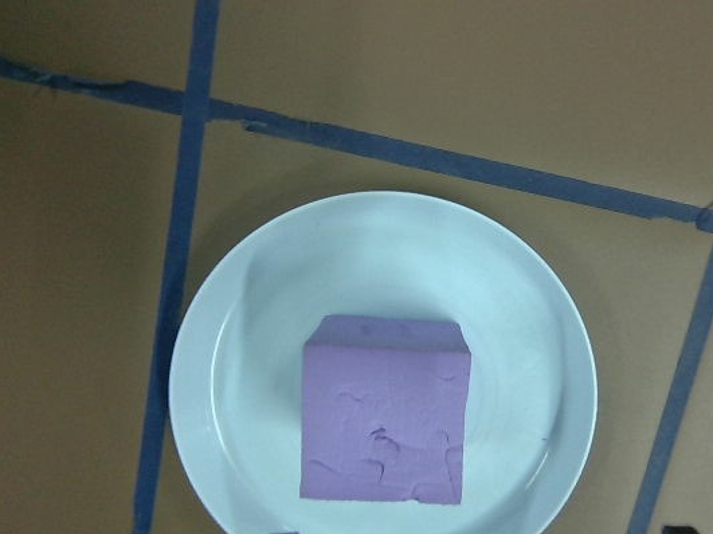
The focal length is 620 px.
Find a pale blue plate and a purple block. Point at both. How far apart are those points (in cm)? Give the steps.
Pale blue plate: at (537, 337), depth ≈ 28.1 cm
Purple block: at (386, 409), depth ≈ 22.4 cm
Gap across the image ≈ 6.9 cm
Depth gap = 28.1 - 22.4 = 5.7 cm
Straight-line distance = sqrt(gap across the image^2 + depth gap^2) = sqrt(6.9^2 + 5.7^2) = 8.9 cm
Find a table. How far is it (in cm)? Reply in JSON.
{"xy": [403, 79], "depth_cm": 26.1}
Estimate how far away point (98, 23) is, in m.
0.252
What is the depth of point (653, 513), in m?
0.308
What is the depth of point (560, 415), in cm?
28.9
